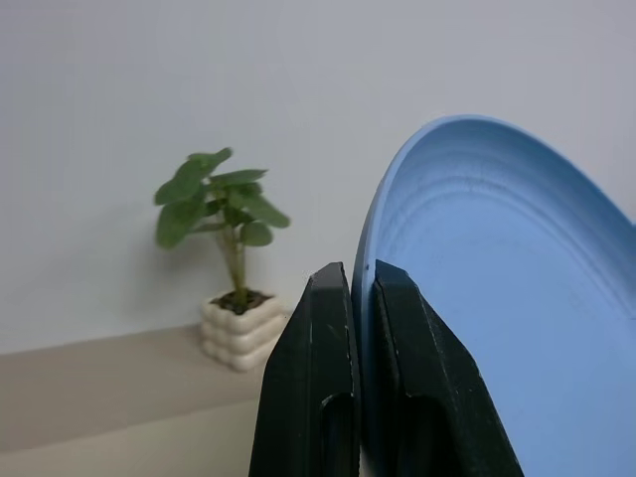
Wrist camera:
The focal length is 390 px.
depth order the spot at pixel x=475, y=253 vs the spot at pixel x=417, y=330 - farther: The spot at pixel x=475, y=253.
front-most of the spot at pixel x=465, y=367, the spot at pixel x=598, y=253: The spot at pixel x=465, y=367.
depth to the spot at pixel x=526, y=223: 18 centimeters.
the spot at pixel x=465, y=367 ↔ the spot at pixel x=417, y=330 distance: 1 centimeter.
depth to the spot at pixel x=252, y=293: 56 centimeters.
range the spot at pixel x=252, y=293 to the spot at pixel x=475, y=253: 43 centimeters.
